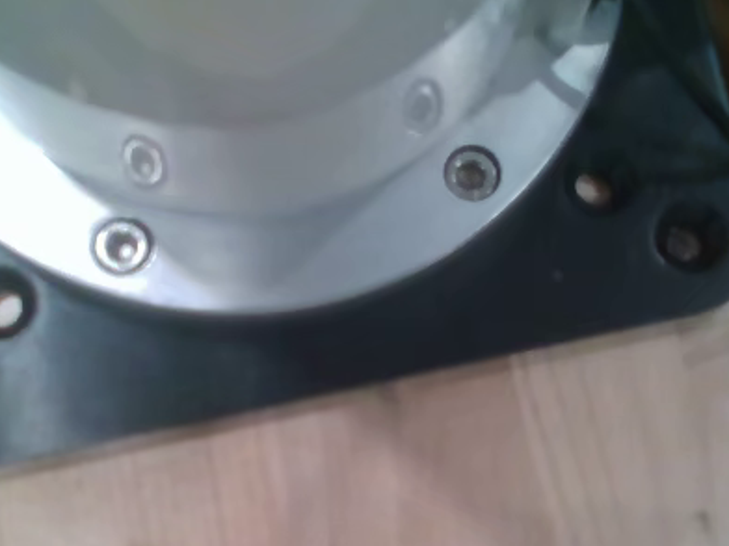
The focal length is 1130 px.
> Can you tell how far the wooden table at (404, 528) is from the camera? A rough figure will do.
Around 19 centimetres
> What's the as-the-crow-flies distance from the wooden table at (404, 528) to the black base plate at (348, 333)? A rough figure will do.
Around 4 centimetres
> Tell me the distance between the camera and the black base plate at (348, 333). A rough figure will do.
Around 17 centimetres
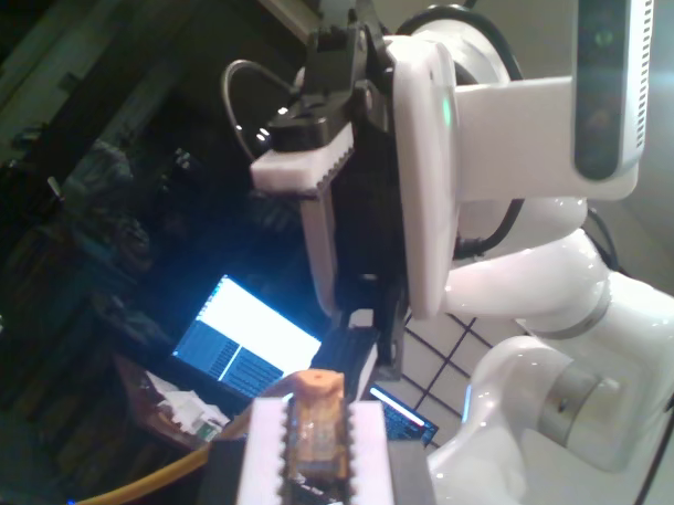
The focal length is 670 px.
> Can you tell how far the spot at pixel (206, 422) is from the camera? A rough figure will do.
Around 201 centimetres
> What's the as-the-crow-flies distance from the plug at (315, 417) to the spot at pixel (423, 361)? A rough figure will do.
Around 336 centimetres
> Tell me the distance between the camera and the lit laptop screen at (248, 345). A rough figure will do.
Around 228 centimetres
